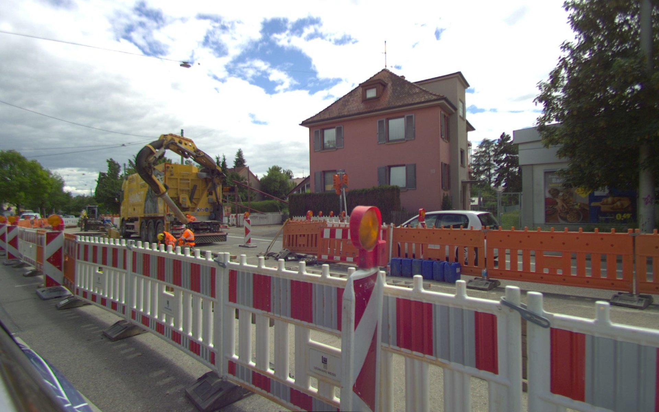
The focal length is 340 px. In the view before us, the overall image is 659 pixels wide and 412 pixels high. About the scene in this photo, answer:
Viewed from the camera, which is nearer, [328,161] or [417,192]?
[417,192]

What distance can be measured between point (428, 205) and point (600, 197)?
25.6 feet

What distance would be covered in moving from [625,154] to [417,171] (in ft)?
33.6

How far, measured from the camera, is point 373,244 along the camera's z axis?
833cm

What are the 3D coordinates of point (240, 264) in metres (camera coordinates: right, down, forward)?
(-2.57, 1.78, 10.50)

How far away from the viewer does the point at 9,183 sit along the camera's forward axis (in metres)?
51.9

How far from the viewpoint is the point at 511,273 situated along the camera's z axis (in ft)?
20.8

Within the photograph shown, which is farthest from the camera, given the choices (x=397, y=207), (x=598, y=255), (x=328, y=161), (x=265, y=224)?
(x=265, y=224)

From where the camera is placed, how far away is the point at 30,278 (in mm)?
8335

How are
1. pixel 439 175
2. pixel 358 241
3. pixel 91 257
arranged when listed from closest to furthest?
pixel 91 257 → pixel 358 241 → pixel 439 175

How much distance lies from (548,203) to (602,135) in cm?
606

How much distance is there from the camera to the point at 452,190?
21543mm

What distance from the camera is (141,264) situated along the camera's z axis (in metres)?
11.9

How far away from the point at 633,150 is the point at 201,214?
15977 mm

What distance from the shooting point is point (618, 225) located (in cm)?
1338

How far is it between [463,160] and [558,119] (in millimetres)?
10587

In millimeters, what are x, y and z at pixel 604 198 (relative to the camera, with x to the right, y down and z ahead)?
(12496, -250, 15258)

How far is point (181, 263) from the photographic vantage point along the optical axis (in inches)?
392

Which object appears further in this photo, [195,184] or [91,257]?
[195,184]

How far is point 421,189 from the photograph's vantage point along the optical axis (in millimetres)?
20013

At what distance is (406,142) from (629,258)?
15.7 m

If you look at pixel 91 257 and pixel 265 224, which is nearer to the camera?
pixel 91 257

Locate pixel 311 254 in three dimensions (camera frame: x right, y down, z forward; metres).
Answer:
(-0.39, 1.43, 10.08)
